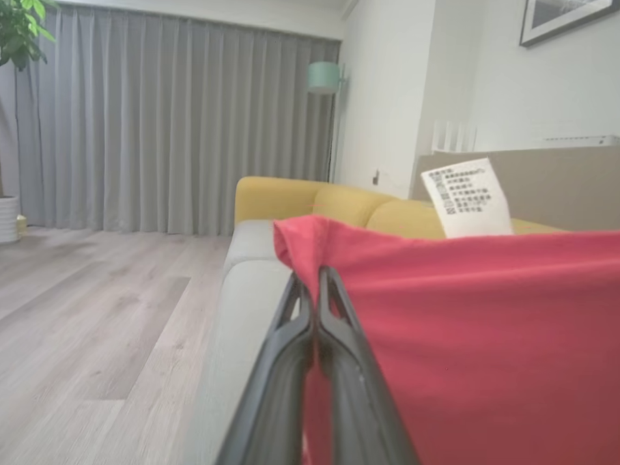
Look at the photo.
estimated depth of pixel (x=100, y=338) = 1.37 metres.
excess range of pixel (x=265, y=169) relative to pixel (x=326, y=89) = 0.57 metres.
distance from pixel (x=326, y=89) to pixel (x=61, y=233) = 2.80 metres.
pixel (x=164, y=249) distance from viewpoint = 2.89 metres.
